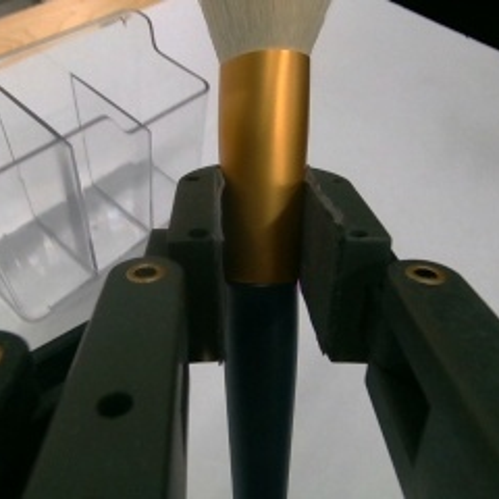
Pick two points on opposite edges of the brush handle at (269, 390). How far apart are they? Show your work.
Real size: about 1.7 cm
Opposite edges: (227, 390), (294, 390)
Apparent size = 294 - 227 = 67 px
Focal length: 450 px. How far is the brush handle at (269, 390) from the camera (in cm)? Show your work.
Distance = focal length * real size / apparent size = 450 * 1.7 / 67 = 11.4 cm
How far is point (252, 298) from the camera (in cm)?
10.8
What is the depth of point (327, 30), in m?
0.46
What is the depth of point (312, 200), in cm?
10.1
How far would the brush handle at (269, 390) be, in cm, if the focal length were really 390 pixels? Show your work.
Distance = focal length * real size / apparent size = 390 * 1.7 / 67 = 9.9 cm
